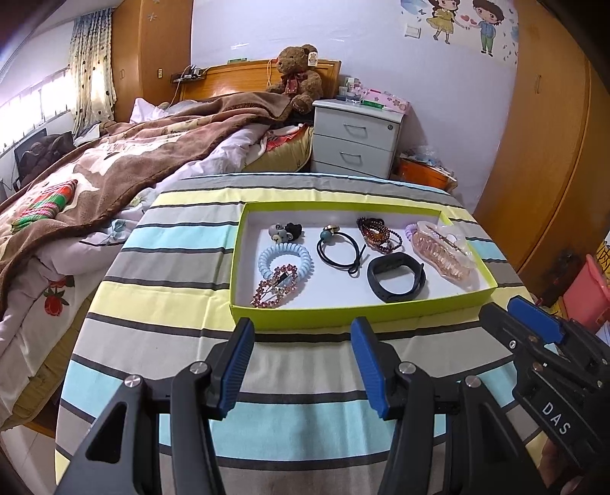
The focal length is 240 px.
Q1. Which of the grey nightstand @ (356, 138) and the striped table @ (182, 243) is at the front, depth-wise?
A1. The striped table

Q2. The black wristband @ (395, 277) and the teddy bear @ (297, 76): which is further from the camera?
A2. The teddy bear

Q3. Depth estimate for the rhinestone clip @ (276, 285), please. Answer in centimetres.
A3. 20.2 cm

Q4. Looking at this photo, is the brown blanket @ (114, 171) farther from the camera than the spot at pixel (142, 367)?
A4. Yes

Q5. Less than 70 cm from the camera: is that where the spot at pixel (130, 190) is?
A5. Yes

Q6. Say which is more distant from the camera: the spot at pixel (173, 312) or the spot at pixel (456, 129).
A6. The spot at pixel (456, 129)

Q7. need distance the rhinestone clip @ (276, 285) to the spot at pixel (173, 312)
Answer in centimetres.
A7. 10.0 cm

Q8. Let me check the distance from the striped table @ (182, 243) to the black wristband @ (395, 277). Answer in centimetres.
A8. 24.7 cm

